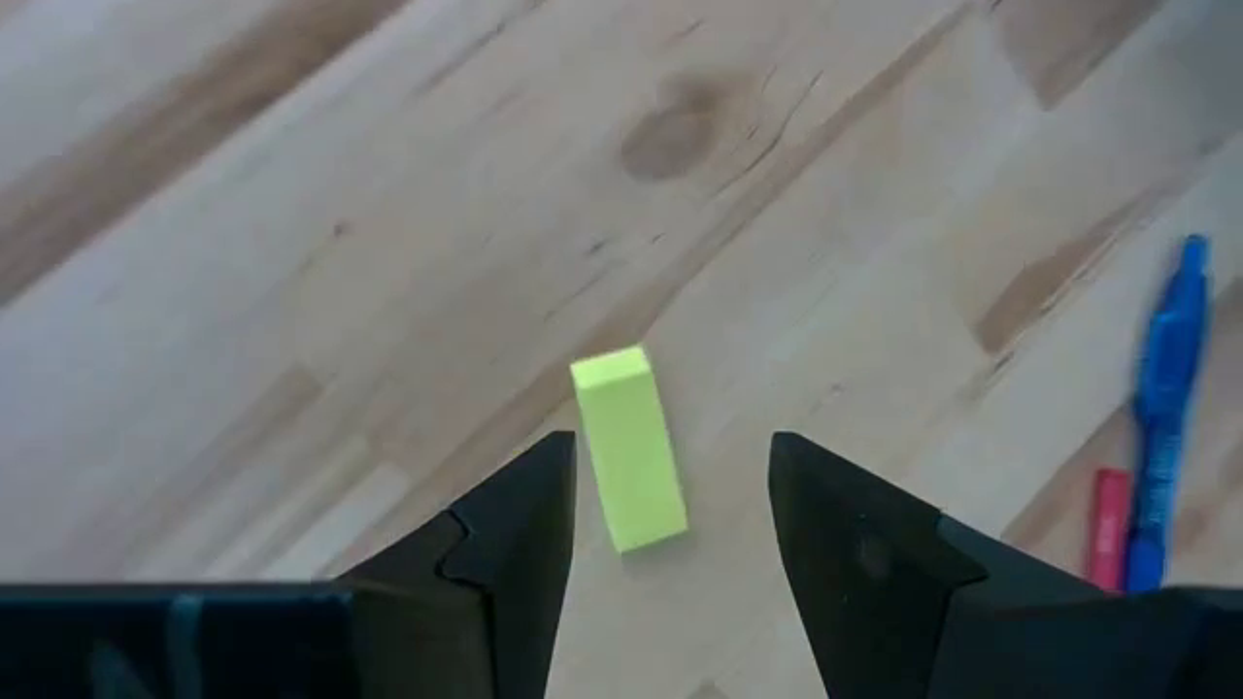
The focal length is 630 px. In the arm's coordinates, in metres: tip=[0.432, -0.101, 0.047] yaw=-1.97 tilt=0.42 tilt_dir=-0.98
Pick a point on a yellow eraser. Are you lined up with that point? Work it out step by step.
Yellow eraser: pixel (626, 447)
Going straight down, the gripper lands at: (617, 429)
Gap right in the picture ≈ 0.002 m
Gap up in the picture ≈ -0.005 m
Picture right, in the arm's axes = (cos(yaw), sin(yaw)) = (cos(-1.97), sin(-1.97)) = (-0.389, -0.921)
Picture up, in the arm's axes = (-sin(yaw), cos(yaw)) = (0.921, -0.389)
Move = gap right * picture right + gap up * picture up = 0.002 * (-0.389, -0.921) + (-0.005) * (0.921, -0.389) = (-0.005, 0.000) m
New position = tip + move = (0.432, -0.101) + (-0.005, 0.000) = (0.427, -0.101) m
Distance to move = sqrt((-0.005)^2 + 0.000^2) = 0.005 m
Lined up (within 0.02 m)? 0.005 < 0.02, so yes
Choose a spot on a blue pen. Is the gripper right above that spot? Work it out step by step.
Blue pen: pixel (1166, 416)
Going straight down, the gripper lands at: (617, 429)
Gap right in the picture ≈ 0.181 m
Gap up in the picture ≈ -0.001 m
Picture right, in the arm's axes = (cos(yaw), sin(yaw)) = (cos(-1.97), sin(-1.97)) = (-0.389, -0.921)
Picture up, in the arm's axes = (-sin(yaw), cos(yaw)) = (0.921, -0.389)
Move = gap right * picture right + gap up * picture up = 0.181 * (-0.389, -0.921) + (-0.001) * (0.921, -0.389) = (-0.071, -0.166) m
New position = tip + move = (0.432, -0.101) + (-0.071, -0.166) = (0.361, -0.267) m
Distance to move = sqrt((-0.071)^2 + (-0.166)^2) = 0.181 m
Lined up (within 0.02 m)? 0.181 >= 0.02, so no
